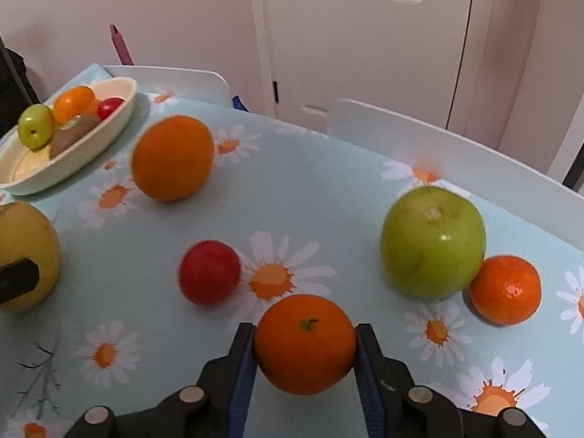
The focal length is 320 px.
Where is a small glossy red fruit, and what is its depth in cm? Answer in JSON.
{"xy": [210, 267], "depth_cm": 14.5}
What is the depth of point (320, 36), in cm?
99.1
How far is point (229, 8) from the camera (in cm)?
91.8
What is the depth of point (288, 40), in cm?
106.8
